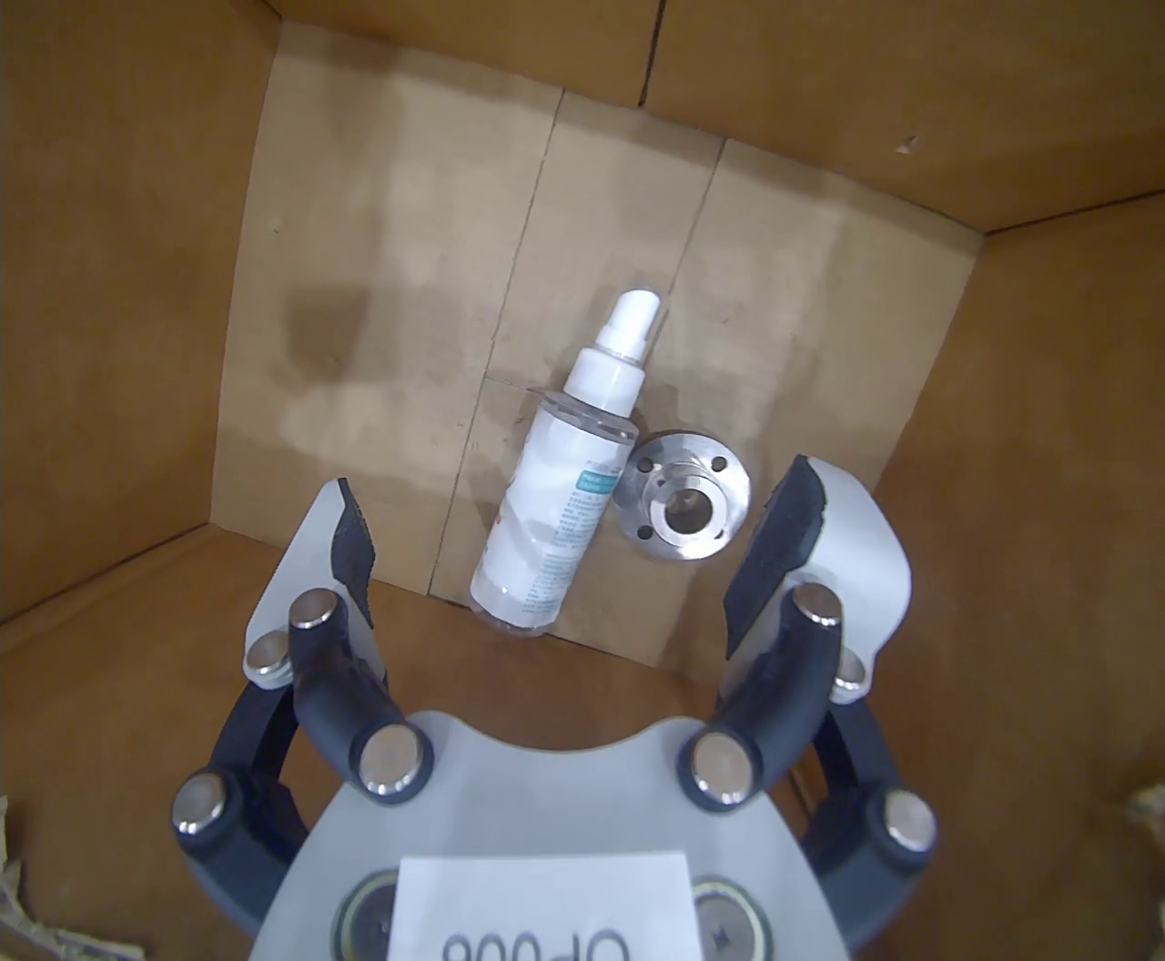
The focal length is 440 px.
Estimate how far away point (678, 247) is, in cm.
15.8
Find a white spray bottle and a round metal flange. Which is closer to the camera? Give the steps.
White spray bottle: at (565, 482), depth ≈ 15.1 cm
Round metal flange: at (685, 507), depth ≈ 17.7 cm
Comparison: 15.1 < 17.7
Answer: white spray bottle
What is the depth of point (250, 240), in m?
0.172
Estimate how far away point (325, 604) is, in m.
0.082
